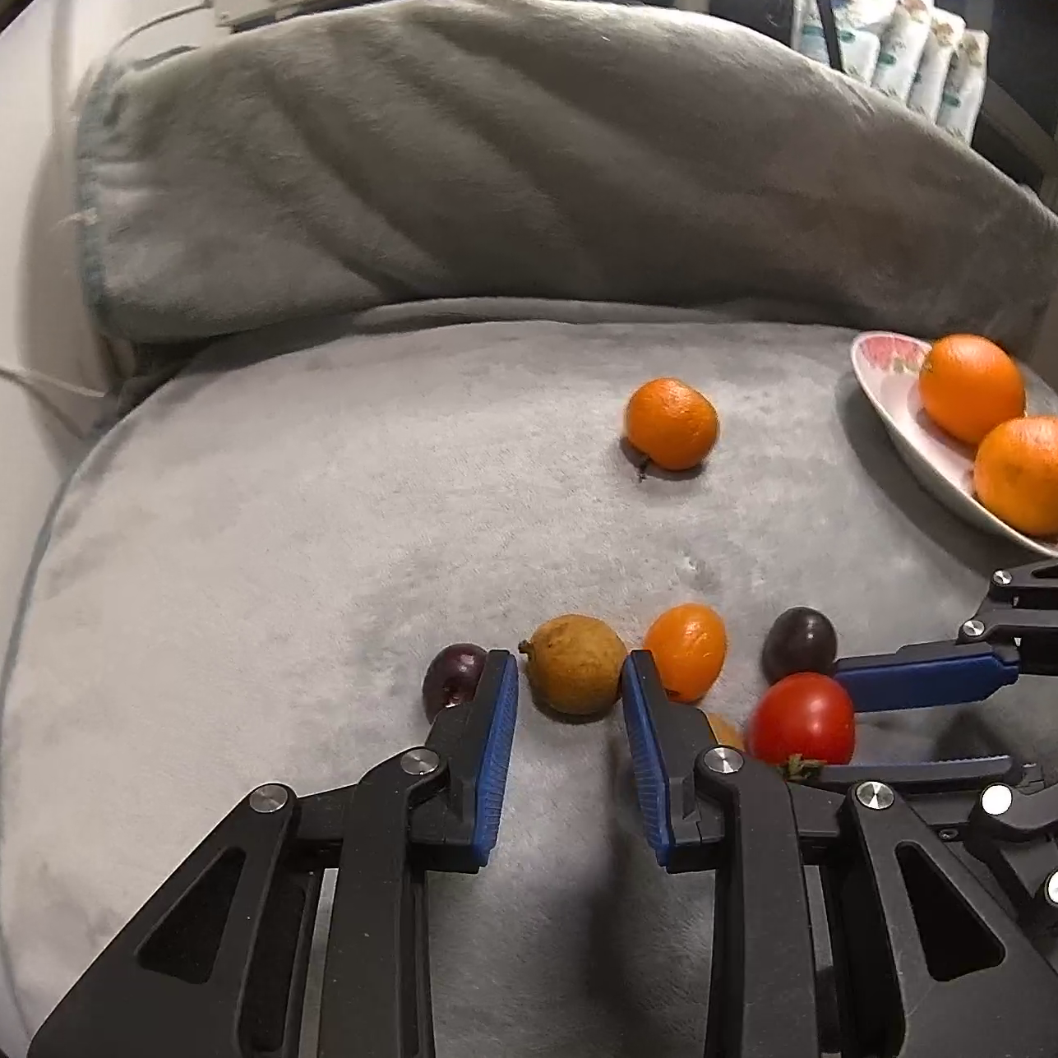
With the grey cushion near (264, 555) as reference, camera depth of the flowered white plate near (885, 362): farther.
To place the grey cushion near (264, 555) at the small orange fruit near (670, 421), the robot would have to move it horizontally to the right in the image.
Which way the grey cushion near (264, 555) moves to reach the flowered white plate near (885, 362), left or right in the image: right.
The vertical direction in the picture that takes the flowered white plate near (885, 362) to the grey cushion near (264, 555) is down.
